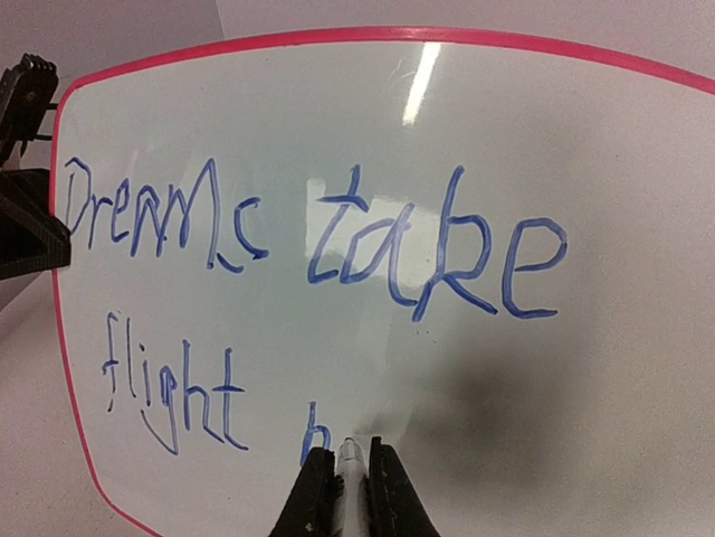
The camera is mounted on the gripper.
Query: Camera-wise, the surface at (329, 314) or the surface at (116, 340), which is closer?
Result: surface at (329, 314)
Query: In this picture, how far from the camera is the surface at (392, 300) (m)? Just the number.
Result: 0.128
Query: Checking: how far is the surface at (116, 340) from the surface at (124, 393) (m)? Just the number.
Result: 0.032
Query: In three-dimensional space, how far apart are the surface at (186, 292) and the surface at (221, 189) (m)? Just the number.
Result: 0.048
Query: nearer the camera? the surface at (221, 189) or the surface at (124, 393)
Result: surface at (221, 189)
